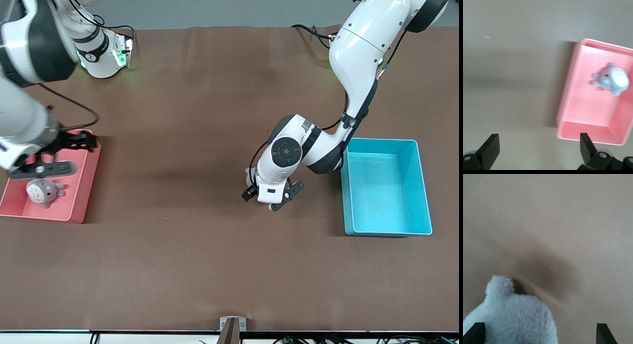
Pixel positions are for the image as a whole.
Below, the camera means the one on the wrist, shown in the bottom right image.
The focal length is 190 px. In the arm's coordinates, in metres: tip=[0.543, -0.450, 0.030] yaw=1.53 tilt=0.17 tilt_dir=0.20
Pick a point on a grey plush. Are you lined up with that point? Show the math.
Grey plush: at (517, 340)
Spot straight below the gripper: (540, 334)
Error right in the image ≈ -0.016 m
Error up in the image ≈ 0.011 m, after correcting for the viewing angle (in raw pixels, the point is below the landing spot)
Image right, in the arm's axes = (cos(yaw), sin(yaw)) = (cos(1.53), sin(1.53)) = (0.041, 0.999)
Image up, in the arm's axes = (-sin(yaw), cos(yaw)) = (-0.999, 0.041)
Move = error right · image right + error up · image up = -0.016 · (0.041, 0.999) + 0.011 · (-0.999, 0.041) = (-0.012, -0.016) m
New position = tip + move = (0.543, -0.450) + (-0.012, -0.016) = (0.531, -0.466) m
Length of the move = √((-0.012)² + (-0.016)²) = 0.02000 m
Lined up (within 0.02 m)? 0.02000 ≥ 0.02, so no
